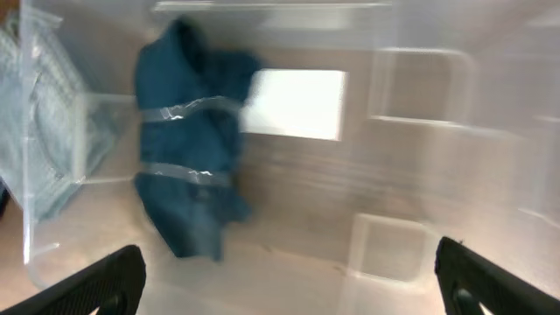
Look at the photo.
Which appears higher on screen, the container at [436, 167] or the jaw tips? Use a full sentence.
In the photo, the container at [436, 167] appears higher than the jaw tips.
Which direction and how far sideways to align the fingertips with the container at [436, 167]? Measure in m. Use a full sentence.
Lining my fingers up with the container at [436, 167] takes a sideways move of 0.158 metres to the right.
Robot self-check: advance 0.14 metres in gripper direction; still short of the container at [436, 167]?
yes
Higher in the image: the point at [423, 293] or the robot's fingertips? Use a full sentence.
The robot's fingertips are higher in the image.
